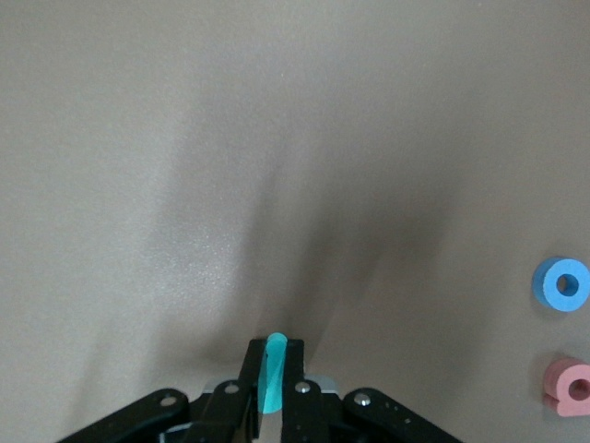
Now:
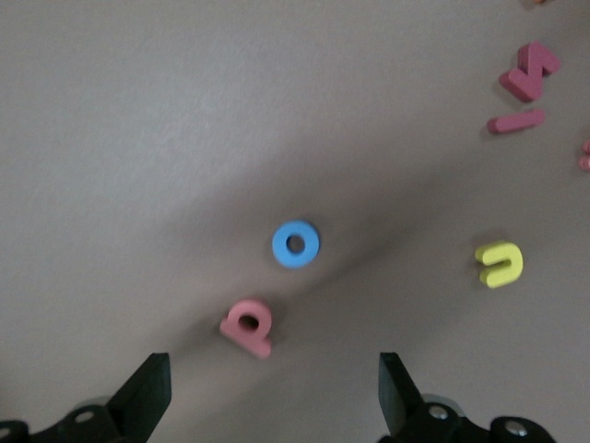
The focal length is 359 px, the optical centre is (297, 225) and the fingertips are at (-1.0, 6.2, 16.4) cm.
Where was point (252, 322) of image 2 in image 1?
[582, 387]
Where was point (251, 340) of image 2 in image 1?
out of view
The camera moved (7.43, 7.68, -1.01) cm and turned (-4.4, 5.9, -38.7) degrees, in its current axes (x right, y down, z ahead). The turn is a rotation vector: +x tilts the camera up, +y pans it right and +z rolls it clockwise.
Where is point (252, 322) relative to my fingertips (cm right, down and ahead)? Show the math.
Match in image 1: (582, 387)
Lens distortion: small
With the camera's turn undone = (582, 387) rotated by (4.4, -5.9, 38.7) degrees = (382, 465)
Parallax in y = 465 - 322 = 143 px
Pixels from centre = 465 - 225 = 240 px
Depth = (focal length * move down - pixels from centre * move ahead) / parallax = (359 * 7.68 - 240 * (-1.01)) / 143 = (2757.12 - (-242.4)) / 143 = 2999.52 / 143 = 21.0 cm
Right of the camera = (x - centre x) * depth / focal length = (252 - 297) * 21.0 / 359 = -2.6 cm
Down from the camera = (y - centre y) * depth / focal length = (322 - 225) * 21.0 / 359 = 5.7 cm
Offset = (right, down, depth) - fingertips = (-2.6, 5.7, 21.0) - (-1.0, 6.2, 16.4) = (-1.6, -0.5, 4.6) cm
Between the fingers? no
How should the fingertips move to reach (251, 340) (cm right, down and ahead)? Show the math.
Match in image 1: out of view, so can't triangulate
Estimated depth ~ 19.8 cm
Right of the camera = (x - centre x) * depth / focal length = (251 - 297) * 19.8 / 359 = -2.5 cm
Down from the camera = (y - centre y) * depth / focal length = (340 - 225) * 19.8 / 359 = 6.3 cm
Offset = (right, down, depth) - fingertips = (-2.5, 6.3, 19.8) - (-1.0, 6.2, 16.4) = (-1.5, 0.1, 3.4) cm
Between the fingers? no
